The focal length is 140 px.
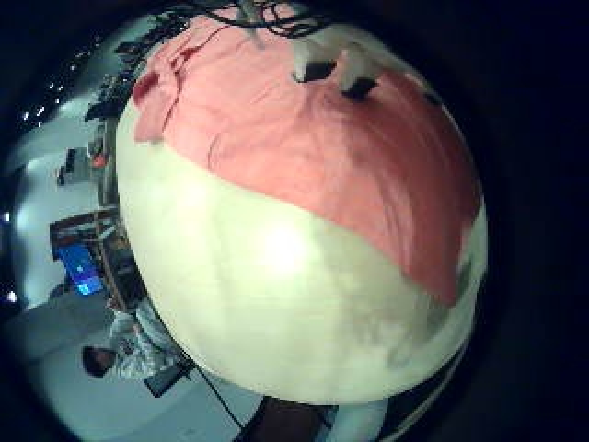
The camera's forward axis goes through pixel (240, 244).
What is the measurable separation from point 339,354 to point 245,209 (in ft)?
0.450

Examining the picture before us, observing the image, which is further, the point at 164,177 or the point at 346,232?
the point at 164,177

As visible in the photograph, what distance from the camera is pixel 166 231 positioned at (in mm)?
157

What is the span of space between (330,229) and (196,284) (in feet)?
0.460

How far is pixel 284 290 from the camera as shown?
0.091 metres

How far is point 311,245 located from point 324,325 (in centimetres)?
5.9

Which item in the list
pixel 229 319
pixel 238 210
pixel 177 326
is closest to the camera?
pixel 238 210

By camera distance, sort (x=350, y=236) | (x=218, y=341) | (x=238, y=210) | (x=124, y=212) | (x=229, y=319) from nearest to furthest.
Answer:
1. (x=350, y=236)
2. (x=238, y=210)
3. (x=229, y=319)
4. (x=218, y=341)
5. (x=124, y=212)

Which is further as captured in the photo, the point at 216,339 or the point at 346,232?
the point at 216,339

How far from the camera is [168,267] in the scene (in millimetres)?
180

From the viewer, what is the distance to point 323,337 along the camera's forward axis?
0.081m

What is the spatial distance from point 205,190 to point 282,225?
6.9 centimetres

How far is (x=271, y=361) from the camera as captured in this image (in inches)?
4.67

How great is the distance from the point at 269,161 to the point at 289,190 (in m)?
0.022

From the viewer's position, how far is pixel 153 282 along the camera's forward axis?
240mm

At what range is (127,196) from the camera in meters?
0.227

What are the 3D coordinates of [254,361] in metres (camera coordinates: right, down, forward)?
(0.017, 0.140, 0.133)

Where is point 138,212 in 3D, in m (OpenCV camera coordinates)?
(-0.177, -0.056, 0.202)

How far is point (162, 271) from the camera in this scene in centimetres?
19.5

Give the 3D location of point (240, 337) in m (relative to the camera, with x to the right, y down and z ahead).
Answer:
(-0.001, 0.102, 0.134)

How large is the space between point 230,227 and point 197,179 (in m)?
0.052

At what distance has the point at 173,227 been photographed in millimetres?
145
